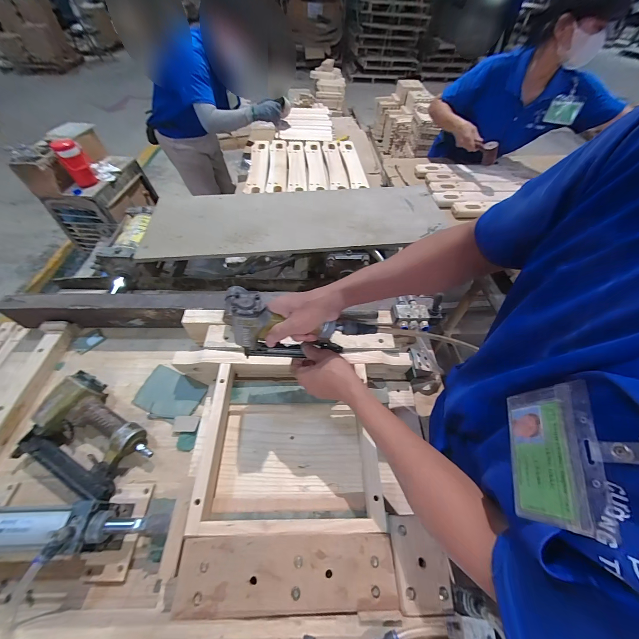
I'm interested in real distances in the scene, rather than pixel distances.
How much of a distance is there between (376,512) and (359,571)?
0.073 m

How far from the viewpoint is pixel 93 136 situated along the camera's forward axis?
5.798ft

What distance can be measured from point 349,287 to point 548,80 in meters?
1.199

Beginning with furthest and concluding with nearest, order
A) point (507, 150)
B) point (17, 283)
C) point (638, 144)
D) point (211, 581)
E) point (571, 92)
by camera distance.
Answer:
point (17, 283), point (507, 150), point (571, 92), point (211, 581), point (638, 144)

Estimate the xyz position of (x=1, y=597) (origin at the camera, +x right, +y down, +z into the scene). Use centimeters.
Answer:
(-44.7, 39.1, 37.9)

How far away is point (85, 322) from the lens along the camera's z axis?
0.639m

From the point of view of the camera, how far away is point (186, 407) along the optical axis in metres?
0.551

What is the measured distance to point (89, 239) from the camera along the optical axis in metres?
1.775

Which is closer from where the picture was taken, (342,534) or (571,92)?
(342,534)

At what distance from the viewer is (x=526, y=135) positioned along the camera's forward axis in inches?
42.32

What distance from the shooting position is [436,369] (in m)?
0.607

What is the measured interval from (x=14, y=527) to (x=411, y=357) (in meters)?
0.683

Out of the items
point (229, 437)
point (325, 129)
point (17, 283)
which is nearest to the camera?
point (229, 437)

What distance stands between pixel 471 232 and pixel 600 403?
0.257m

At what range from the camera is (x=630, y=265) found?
189 millimetres

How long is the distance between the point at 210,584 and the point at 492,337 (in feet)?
1.590

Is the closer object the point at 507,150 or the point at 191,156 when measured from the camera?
the point at 507,150

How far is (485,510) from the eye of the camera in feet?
0.981

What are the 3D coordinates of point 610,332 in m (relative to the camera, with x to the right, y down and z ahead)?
(0.208, 0.009, 0.193)

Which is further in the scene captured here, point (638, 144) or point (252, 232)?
point (252, 232)

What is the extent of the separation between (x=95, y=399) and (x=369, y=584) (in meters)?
0.559

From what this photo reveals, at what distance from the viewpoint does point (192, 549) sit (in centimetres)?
36.7

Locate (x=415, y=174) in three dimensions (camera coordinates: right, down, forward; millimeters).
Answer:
(409, -620, 1152)
